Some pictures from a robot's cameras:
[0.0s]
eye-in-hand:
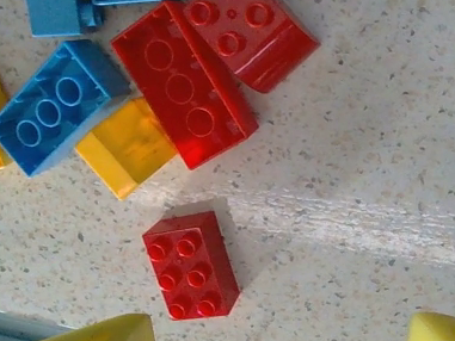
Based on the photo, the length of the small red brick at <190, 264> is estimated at 5.1 cm.
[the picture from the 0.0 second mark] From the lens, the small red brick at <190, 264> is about 22.2 cm away.
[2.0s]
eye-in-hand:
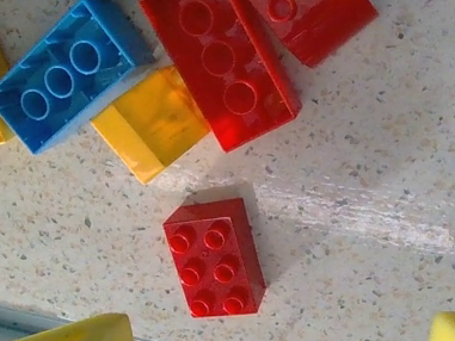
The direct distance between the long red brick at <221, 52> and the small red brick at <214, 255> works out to 8.6 cm.
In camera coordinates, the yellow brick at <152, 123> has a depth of 17.6 cm.
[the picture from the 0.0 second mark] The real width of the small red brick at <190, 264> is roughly 3.6 cm.
